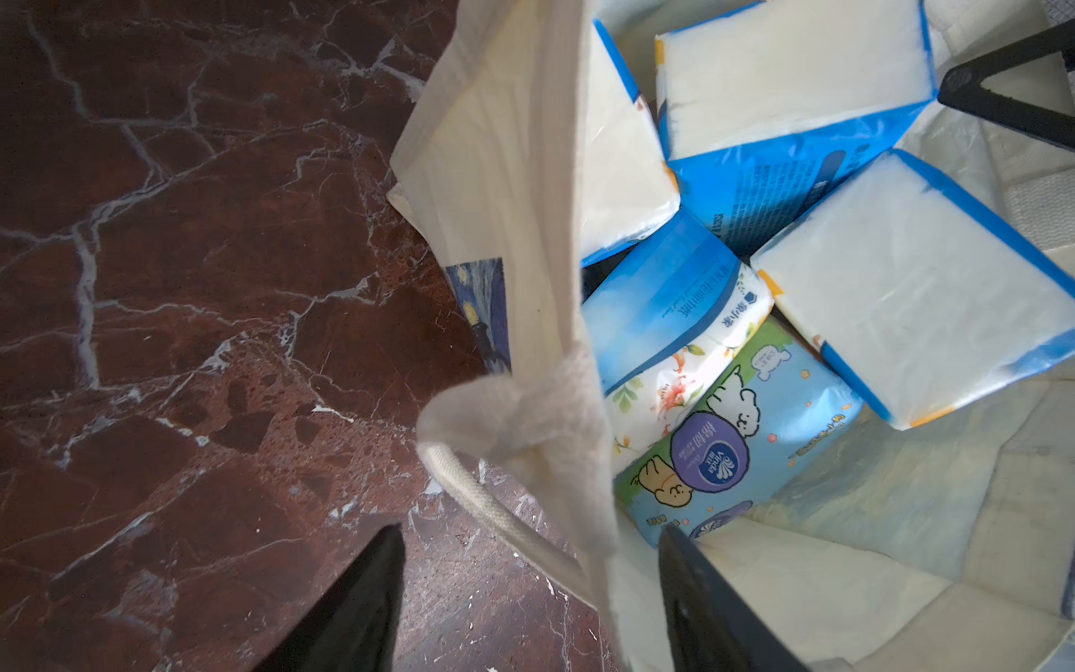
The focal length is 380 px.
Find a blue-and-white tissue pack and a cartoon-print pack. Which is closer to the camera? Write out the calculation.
Blue-and-white tissue pack: pixel (793, 85), depth ~ 14.7 cm
Cartoon-print pack: pixel (778, 407), depth ~ 18.3 cm
Depths: 14.7 < 18.3
Closer: blue-and-white tissue pack
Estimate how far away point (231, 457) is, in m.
0.231
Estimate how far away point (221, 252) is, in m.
0.234
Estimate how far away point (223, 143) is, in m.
0.238
